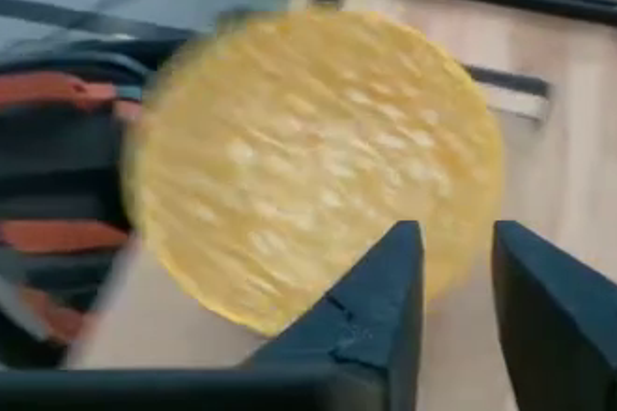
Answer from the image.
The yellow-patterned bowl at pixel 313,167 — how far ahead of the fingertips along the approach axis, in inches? about 4.0 in
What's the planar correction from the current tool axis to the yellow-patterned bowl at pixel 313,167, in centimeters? left 4.2 cm; down 2.5 cm
